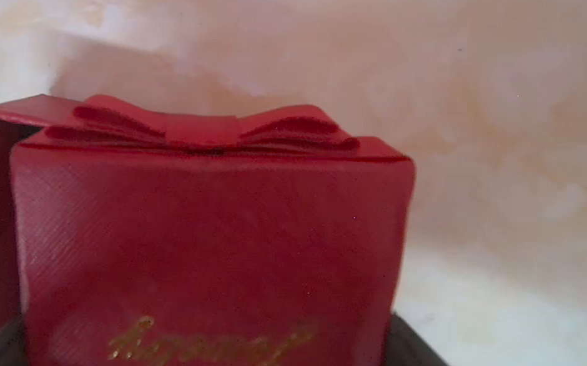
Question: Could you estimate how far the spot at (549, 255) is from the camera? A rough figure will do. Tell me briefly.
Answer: About 16 centimetres.

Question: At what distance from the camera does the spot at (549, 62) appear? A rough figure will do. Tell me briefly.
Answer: About 14 centimetres from the camera.

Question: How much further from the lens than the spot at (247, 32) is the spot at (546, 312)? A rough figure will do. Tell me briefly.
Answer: 3 centimetres.

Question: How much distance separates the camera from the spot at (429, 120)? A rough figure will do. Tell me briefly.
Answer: Somewhere near 14 centimetres.

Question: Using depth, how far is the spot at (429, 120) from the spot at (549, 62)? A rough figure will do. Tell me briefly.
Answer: approx 4 centimetres

